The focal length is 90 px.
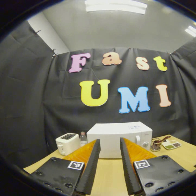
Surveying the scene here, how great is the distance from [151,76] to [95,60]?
31.04 inches

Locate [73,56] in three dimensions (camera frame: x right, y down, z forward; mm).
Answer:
(-407, -723, 1183)

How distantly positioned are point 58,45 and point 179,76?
3011mm

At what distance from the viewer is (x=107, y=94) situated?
0.944 metres

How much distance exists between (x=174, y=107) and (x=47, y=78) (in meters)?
1.727

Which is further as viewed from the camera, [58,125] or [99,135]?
[58,125]

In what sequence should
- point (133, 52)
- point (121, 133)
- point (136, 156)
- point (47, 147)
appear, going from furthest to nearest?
point (133, 52), point (47, 147), point (121, 133), point (136, 156)

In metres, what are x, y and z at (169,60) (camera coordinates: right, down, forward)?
(1.162, -0.736, 0.967)

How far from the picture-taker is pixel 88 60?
1.128 m

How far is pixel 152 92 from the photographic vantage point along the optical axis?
34.90 inches

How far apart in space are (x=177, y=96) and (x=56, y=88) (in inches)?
61.80

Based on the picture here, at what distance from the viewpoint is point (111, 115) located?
89.2cm

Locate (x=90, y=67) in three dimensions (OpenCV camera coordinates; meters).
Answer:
(-0.103, -0.445, 1.077)

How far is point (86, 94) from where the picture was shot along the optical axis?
3.175ft

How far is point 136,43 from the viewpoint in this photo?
1.914 metres

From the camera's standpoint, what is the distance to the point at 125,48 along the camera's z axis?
3.698 ft

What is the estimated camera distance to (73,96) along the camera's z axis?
0.980 m

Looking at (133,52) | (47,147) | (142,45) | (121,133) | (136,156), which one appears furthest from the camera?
(142,45)

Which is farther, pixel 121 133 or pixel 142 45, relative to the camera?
pixel 142 45

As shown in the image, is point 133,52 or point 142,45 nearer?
point 133,52

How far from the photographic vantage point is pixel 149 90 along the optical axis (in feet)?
2.942

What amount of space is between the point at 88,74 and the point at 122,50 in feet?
2.343

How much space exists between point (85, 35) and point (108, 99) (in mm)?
2426
